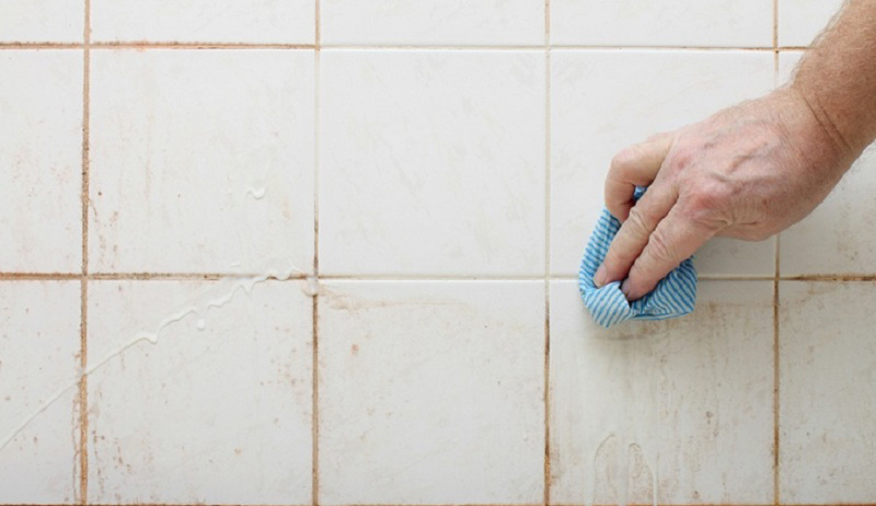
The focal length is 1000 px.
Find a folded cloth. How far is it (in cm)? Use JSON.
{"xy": [611, 294], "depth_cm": 64.3}
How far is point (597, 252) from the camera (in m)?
0.66
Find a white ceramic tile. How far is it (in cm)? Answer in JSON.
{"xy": [200, 160], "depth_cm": 67.5}
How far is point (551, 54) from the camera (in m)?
0.67
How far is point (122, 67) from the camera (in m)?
0.67
